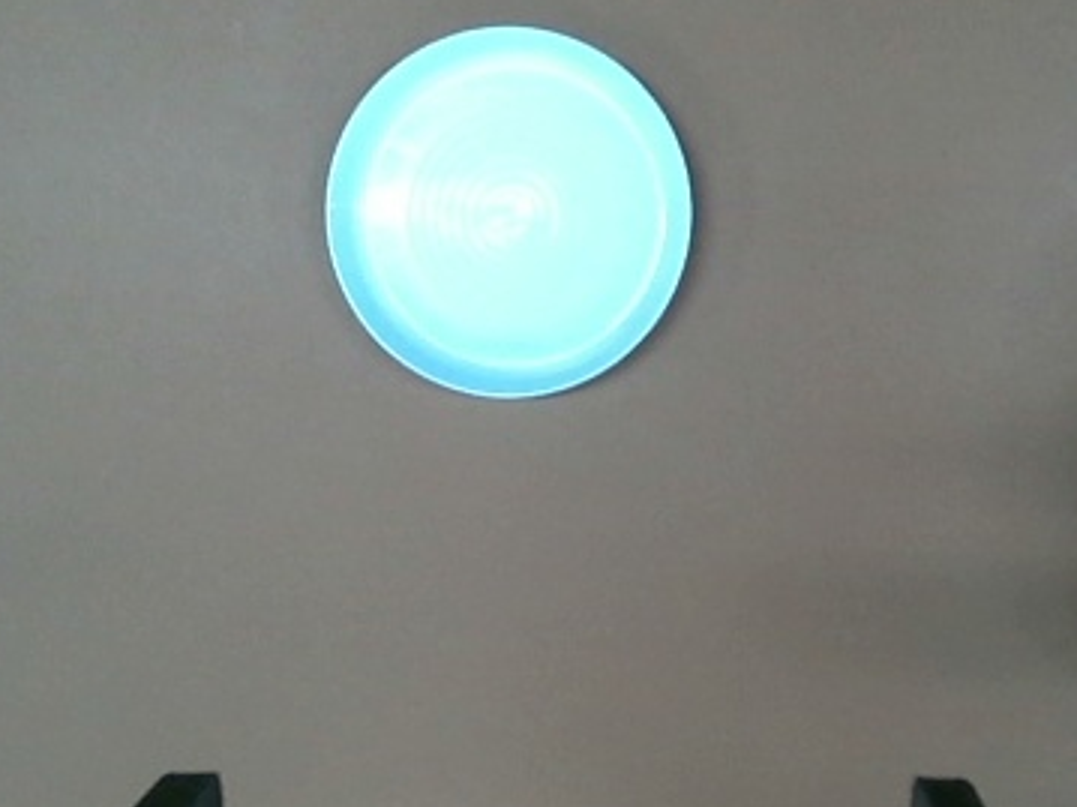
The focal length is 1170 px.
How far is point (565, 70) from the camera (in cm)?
58.3
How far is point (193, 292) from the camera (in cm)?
61.3
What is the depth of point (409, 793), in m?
0.63
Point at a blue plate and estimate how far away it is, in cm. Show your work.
Pixel: (505, 211)
Edges: (510, 28), (510, 397)
Size in pixels = 397 - 28 = 369 px
True size ≈ 18.5 cm
Depth = focal length * true size / size in pixels = 1170 * 18.5 / 369 = 58.7 cm
